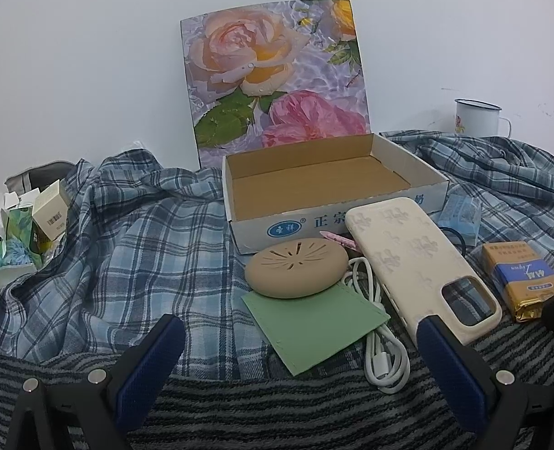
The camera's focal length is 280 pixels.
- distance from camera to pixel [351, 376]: 134 mm.
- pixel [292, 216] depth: 245 mm.
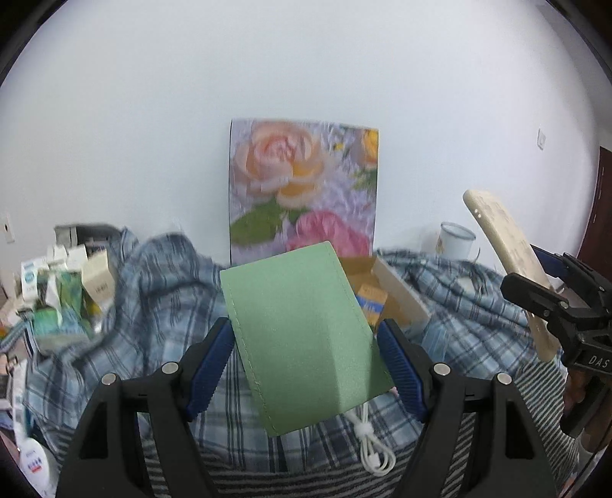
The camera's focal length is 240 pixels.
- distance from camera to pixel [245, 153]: 393 mm.
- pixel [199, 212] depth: 447 mm.
